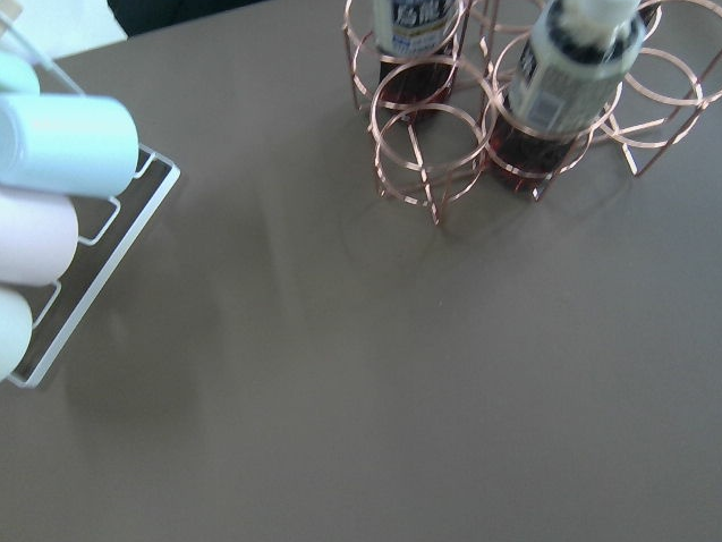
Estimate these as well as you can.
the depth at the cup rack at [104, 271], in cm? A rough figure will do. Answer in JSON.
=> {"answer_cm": 46}
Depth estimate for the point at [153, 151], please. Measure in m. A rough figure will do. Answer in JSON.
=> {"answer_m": 0.48}
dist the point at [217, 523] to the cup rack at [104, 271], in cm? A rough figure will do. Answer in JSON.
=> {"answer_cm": 23}
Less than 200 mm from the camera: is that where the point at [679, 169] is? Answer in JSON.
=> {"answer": false}
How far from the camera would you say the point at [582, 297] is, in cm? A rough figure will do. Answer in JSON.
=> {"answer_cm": 42}
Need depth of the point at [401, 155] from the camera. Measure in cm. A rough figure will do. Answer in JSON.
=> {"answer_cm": 46}
